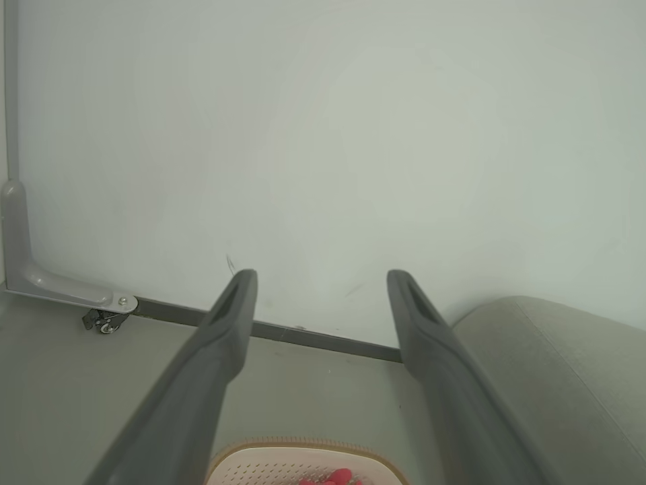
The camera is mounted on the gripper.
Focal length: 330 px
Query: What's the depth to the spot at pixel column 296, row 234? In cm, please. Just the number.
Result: 60.9
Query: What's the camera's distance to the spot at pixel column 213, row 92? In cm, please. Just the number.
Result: 45.7
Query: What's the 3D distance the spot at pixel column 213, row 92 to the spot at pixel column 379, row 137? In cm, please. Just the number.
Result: 25.8
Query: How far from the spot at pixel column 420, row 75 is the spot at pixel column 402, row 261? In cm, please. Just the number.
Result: 35.0
